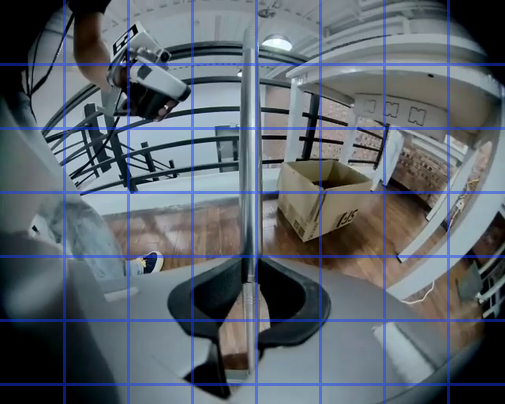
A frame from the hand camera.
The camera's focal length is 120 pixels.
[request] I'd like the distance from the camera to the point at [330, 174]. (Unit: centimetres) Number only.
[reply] 71.3
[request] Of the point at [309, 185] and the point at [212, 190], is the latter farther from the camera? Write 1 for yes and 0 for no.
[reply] 1
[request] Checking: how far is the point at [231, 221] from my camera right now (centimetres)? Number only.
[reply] 68.1
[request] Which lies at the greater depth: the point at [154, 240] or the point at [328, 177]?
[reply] point at [328, 177]
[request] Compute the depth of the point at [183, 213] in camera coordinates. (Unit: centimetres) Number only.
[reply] 74.5
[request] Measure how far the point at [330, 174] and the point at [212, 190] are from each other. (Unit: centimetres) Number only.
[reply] 82.1
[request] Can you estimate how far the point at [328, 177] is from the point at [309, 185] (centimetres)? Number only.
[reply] 47.3
